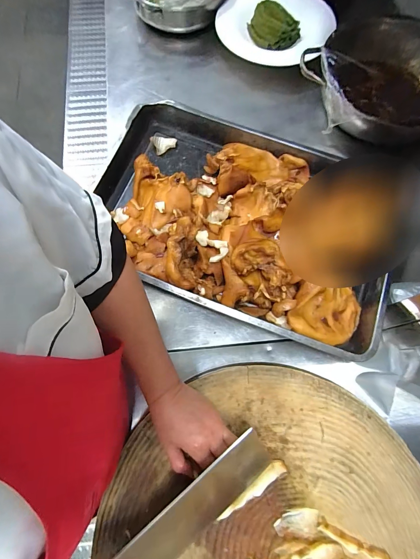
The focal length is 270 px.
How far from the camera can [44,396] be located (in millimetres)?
155

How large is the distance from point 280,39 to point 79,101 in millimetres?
1719

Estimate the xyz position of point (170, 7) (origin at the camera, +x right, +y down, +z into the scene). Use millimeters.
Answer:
(-103, -659, 724)

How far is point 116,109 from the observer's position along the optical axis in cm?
72.5

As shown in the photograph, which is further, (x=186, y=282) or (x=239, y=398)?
(x=186, y=282)

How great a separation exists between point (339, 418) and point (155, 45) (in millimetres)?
982

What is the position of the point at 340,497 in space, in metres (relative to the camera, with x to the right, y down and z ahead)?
(0.179, 0.305, 0.374)

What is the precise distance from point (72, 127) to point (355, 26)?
67.47 inches

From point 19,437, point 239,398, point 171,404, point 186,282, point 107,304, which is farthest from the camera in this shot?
point 186,282

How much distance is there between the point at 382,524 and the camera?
366 mm

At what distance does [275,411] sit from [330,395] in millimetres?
86

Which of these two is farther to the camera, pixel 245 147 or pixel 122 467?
pixel 245 147

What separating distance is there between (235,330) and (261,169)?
351mm

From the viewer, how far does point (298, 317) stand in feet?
1.654

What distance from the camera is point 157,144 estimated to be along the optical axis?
64.0 cm

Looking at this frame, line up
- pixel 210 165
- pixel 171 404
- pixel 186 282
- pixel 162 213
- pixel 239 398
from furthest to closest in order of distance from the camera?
pixel 210 165
pixel 162 213
pixel 186 282
pixel 239 398
pixel 171 404

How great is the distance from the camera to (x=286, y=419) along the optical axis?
0.401m

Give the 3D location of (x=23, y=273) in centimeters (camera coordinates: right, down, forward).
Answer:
(-11.1, -0.3, 15.3)

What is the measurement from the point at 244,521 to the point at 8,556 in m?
0.311

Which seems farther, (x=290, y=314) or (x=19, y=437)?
(x=290, y=314)

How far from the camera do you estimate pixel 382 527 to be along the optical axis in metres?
0.365

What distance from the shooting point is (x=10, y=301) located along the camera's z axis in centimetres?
15.0

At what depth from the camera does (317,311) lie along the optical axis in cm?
52.2
